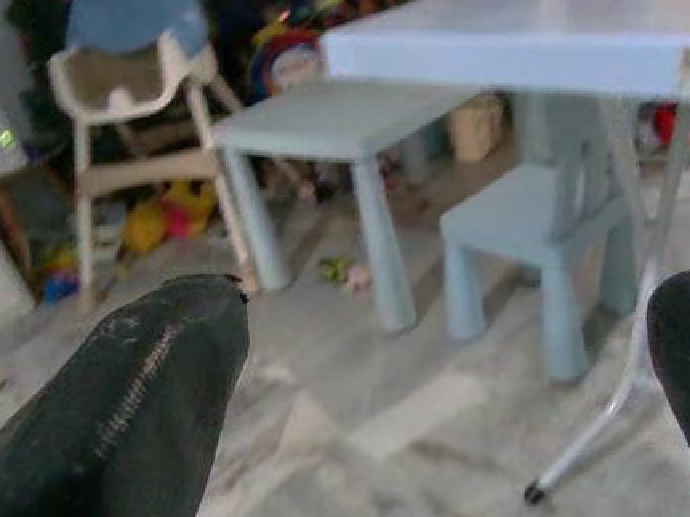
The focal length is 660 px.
Find a little blue stool and give the pixel. Answer: (527, 242)
